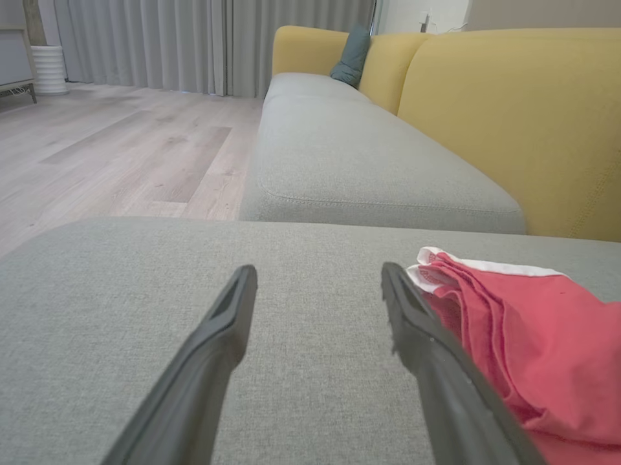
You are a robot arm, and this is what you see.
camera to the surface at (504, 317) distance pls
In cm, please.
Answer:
about 17 centimeters
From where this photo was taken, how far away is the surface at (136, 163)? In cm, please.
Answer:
about 151 centimeters
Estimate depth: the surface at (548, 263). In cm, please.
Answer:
about 35 centimeters
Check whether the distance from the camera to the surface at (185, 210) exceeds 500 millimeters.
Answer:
yes
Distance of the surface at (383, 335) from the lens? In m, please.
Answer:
about 0.23 meters
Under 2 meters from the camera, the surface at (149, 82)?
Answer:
no
